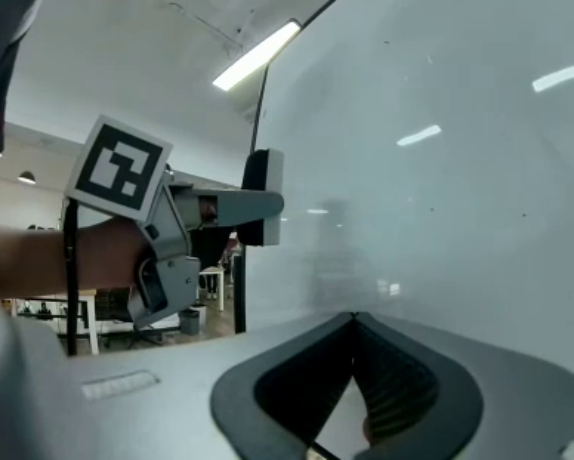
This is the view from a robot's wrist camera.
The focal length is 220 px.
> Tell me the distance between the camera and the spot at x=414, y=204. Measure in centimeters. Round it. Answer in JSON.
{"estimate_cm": 19}
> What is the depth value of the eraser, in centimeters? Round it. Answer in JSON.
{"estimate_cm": 25}
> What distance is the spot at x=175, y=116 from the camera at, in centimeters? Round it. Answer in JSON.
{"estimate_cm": 311}
